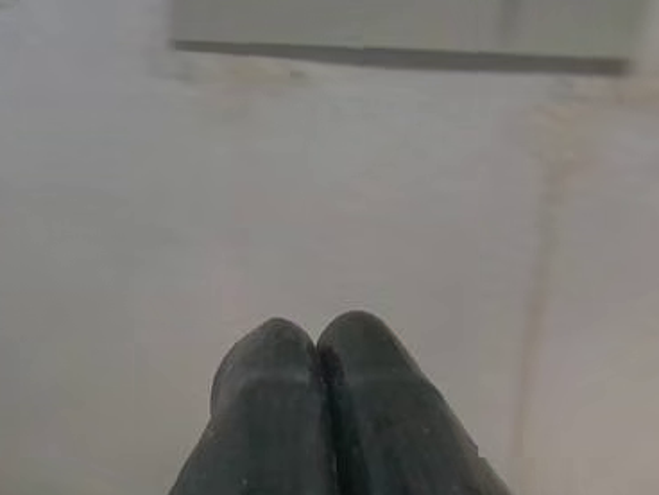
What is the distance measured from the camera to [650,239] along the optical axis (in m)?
0.50

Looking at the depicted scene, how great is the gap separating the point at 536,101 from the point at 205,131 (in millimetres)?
230

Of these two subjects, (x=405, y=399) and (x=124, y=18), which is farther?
(x=124, y=18)

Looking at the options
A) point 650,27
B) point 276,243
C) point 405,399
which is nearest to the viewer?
point 405,399

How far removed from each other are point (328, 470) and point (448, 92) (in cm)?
45.4

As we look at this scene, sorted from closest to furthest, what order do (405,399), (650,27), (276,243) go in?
(405,399), (650,27), (276,243)

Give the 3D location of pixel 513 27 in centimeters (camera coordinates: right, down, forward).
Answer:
(11.2, -13.5, 47.5)

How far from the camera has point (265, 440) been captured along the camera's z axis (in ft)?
0.21

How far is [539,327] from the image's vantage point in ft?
1.74

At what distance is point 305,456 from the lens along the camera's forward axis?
64 millimetres

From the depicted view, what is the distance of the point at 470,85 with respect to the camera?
491 millimetres

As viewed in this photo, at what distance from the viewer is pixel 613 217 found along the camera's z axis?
500 millimetres

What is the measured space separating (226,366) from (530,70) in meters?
0.44

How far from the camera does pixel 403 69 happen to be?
0.50 meters

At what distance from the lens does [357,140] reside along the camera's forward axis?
0.52 meters

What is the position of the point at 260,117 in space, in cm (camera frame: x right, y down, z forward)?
(-5.0, -9.3, 52.8)

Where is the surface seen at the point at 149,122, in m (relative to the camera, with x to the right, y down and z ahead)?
(-0.137, -0.094, 0.549)

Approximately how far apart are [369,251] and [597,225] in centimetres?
15.3

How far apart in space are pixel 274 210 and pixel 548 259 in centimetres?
19.6

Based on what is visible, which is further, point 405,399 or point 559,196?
point 559,196

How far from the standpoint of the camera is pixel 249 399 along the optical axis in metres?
0.07

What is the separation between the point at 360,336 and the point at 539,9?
43.0cm

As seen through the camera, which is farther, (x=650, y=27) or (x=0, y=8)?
(x=0, y=8)
